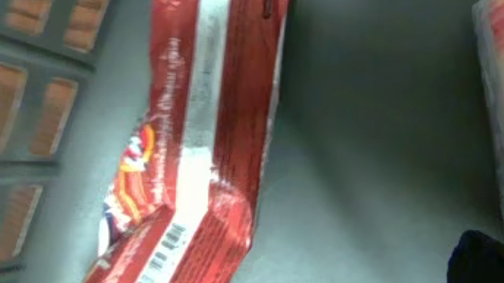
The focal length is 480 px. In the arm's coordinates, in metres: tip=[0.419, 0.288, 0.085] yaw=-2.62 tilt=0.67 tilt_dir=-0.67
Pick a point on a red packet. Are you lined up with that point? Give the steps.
Red packet: at (186, 185)
Going straight down, the gripper lands at: (266, 226)
Offset right in the picture ≈ -0.017 m
Offset up in the picture ≈ 0.013 m
Picture right, in the arm's axes = (cos(yaw), sin(yaw)) = (cos(-2.62), sin(-2.62)) = (-0.867, -0.498)
Picture up, in the arm's axes = (-sin(yaw), cos(yaw)) = (0.498, -0.867)
Move = offset right × picture right + offset up × picture up = -0.017 × (-0.867, -0.498) + 0.013 × (0.498, -0.867) = (0.021, -0.003) m
New position = tip + move = (0.419, 0.288) + (0.021, -0.003) = (0.440, 0.285) m
Length of the move = √(0.021² + (-0.003)²) = 0.021 m
Lined up (within 0.02 m)? 0.021 ≥ 0.02, so no
